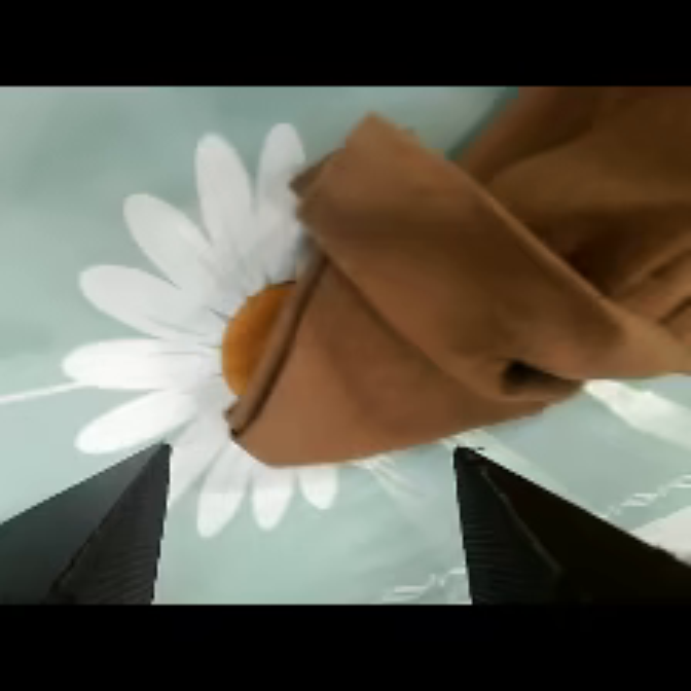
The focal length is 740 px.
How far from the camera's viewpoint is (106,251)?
0.171 m

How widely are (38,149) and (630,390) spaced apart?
0.813 feet

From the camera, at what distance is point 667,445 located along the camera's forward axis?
344 millimetres

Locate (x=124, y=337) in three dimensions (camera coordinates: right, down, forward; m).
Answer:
(-0.048, -0.005, 0.181)

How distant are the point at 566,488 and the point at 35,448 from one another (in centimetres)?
22.2

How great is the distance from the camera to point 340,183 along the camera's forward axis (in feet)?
0.624

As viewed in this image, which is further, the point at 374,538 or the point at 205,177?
the point at 374,538

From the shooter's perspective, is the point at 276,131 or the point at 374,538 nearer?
the point at 276,131

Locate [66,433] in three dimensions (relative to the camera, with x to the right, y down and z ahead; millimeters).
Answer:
(-63, 19, 184)

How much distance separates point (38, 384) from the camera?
175 millimetres

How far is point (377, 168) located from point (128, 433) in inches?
3.70

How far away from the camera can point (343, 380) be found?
21.7 cm

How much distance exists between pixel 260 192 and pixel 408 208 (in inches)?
1.52

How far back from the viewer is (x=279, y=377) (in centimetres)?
20.8

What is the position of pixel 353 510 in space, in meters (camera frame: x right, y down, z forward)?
(0.010, 0.052, 0.250)

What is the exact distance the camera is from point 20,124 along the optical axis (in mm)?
152

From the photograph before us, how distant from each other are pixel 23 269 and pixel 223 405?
65 millimetres

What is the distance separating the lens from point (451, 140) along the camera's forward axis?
20.9cm

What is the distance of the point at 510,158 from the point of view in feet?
0.700

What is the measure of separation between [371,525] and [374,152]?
13.1cm

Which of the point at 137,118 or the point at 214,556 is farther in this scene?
the point at 214,556
